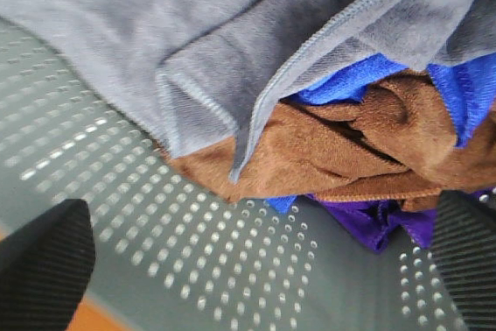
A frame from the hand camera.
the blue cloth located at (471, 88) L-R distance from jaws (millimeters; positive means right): 105
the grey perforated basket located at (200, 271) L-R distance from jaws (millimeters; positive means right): -33
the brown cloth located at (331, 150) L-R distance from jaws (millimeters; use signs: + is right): 47
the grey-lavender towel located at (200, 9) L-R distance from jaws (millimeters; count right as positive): -32
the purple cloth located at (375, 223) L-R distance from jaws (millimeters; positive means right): 84
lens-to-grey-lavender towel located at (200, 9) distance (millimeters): 253
